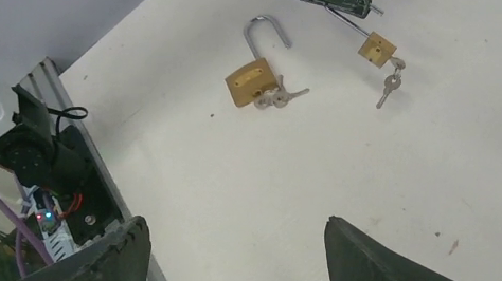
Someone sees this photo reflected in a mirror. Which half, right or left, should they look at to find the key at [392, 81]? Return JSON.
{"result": "left"}
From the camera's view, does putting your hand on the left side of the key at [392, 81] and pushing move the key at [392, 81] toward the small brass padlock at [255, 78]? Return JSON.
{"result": "no"}
